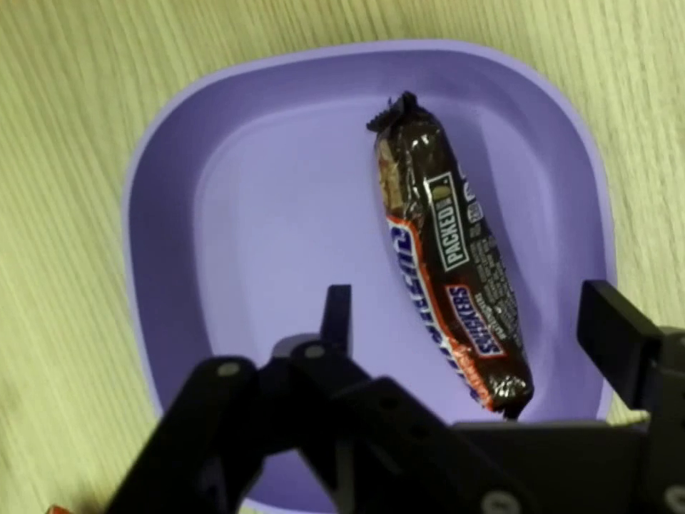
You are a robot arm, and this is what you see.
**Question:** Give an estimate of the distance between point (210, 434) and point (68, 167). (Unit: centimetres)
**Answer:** 19.6 cm

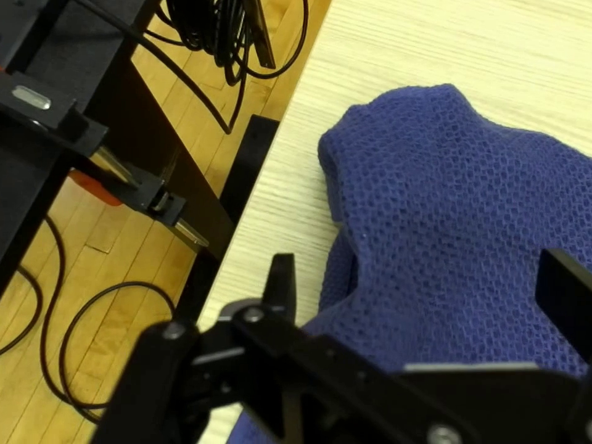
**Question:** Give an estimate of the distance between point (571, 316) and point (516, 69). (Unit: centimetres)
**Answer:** 23.3 cm

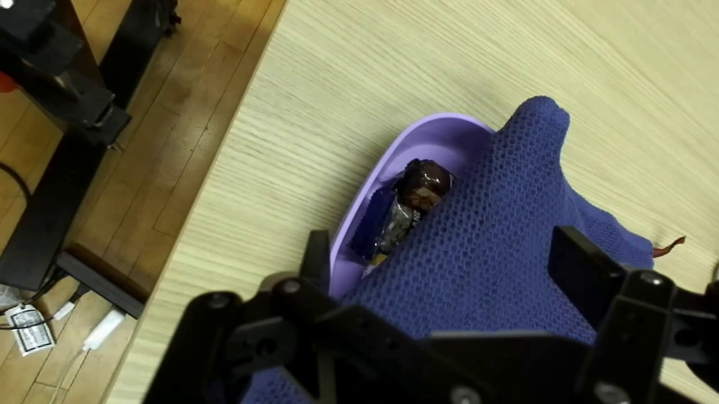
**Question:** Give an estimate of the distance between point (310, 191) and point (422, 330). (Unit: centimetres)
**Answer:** 10.5 cm

